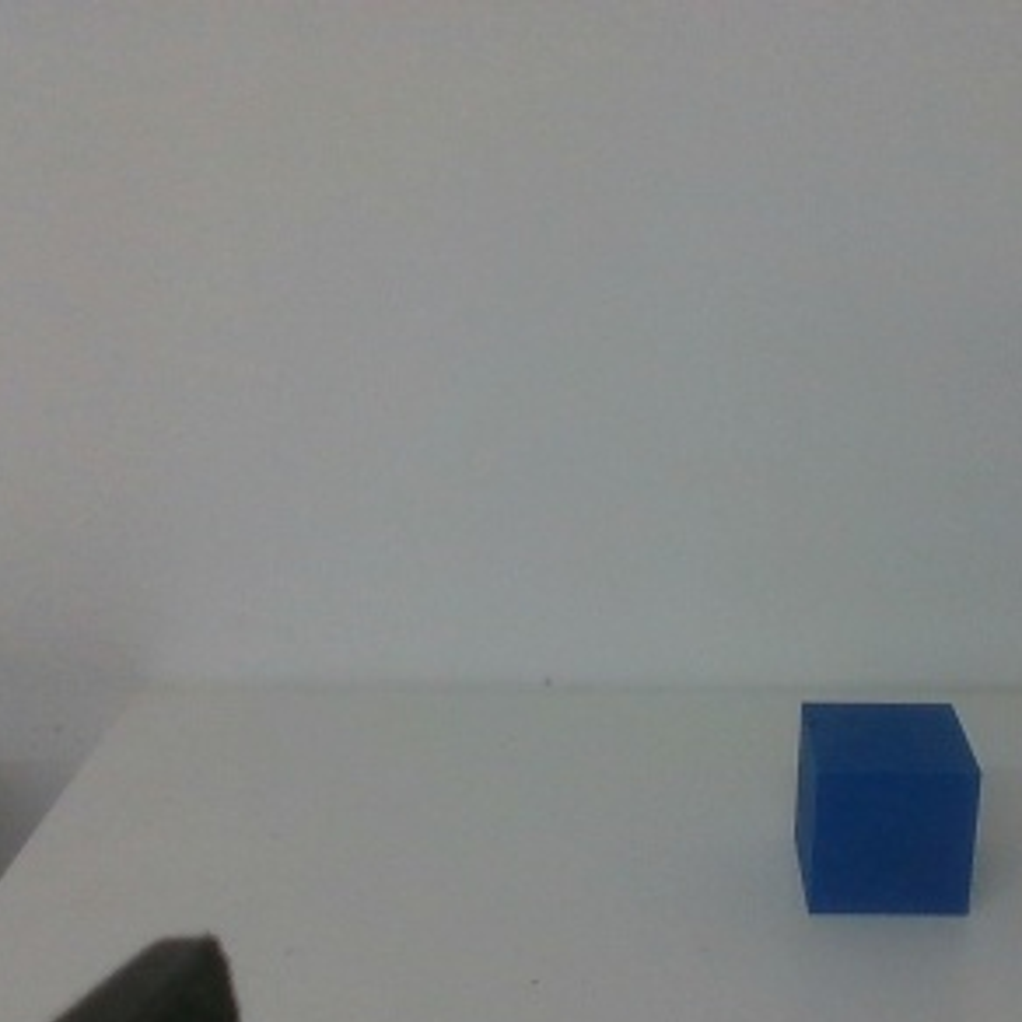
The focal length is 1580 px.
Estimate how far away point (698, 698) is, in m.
0.664
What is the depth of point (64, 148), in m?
0.579
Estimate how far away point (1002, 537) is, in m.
0.637
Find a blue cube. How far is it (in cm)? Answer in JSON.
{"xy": [883, 764], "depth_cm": 48.6}
